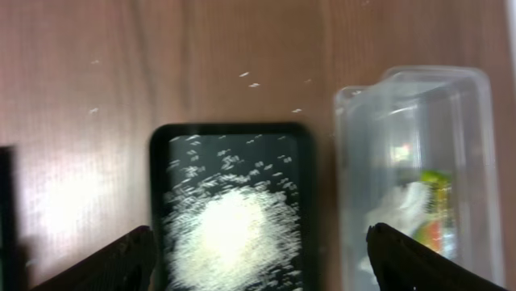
estimated depth of the black tray at (259,142) (cm)	33.9
